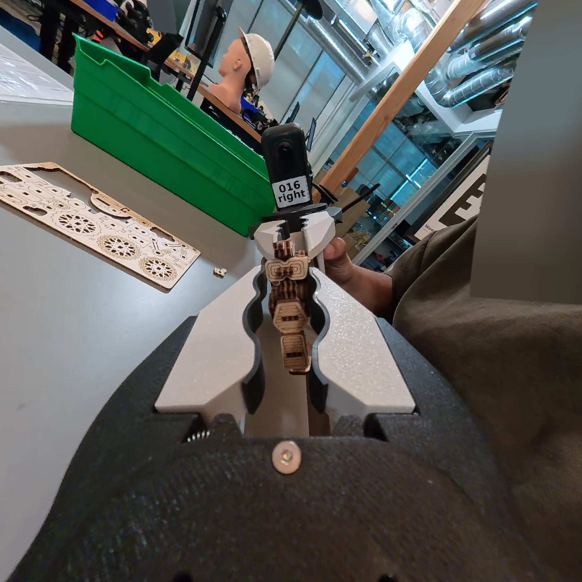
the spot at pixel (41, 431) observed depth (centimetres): 11.3
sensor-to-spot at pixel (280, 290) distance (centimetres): 13.9
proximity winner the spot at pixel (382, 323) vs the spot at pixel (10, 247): spot at pixel (382, 323)
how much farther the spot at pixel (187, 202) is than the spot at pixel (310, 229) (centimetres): 21.5
